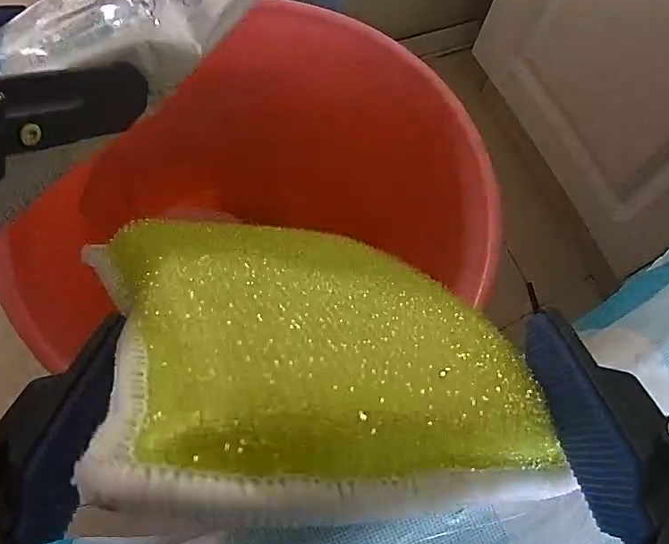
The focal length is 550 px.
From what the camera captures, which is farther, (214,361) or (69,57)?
(69,57)

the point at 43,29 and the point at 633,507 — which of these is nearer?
the point at 633,507

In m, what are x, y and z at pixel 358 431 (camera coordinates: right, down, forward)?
(0.004, 0.026, 0.088)

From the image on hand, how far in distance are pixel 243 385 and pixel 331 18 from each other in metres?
0.211

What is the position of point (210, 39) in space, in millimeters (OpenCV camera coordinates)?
(-32, -58, 128)

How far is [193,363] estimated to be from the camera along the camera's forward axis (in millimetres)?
90

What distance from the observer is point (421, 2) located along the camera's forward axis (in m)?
0.735

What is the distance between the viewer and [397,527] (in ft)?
0.350

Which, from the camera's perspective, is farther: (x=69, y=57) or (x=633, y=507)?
(x=69, y=57)

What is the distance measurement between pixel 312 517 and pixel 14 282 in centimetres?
16.2

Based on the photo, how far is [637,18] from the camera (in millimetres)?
453

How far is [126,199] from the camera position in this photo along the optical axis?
1.066 ft

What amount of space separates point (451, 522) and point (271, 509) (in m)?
0.046

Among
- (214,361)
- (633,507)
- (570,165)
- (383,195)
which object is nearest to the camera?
(633,507)

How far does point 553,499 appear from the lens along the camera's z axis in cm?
11.0

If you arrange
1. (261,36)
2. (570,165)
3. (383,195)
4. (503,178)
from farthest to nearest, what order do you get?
(503,178) > (570,165) > (383,195) > (261,36)

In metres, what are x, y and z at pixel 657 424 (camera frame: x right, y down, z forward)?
(0.052, 0.027, 0.077)

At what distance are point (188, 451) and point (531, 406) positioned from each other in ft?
0.205

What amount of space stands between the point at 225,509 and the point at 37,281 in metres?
0.172

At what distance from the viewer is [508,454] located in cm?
9.3

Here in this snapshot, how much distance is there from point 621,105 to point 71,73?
585 millimetres

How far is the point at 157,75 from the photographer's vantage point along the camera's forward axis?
131 millimetres

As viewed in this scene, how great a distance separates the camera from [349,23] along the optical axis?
24.4 centimetres
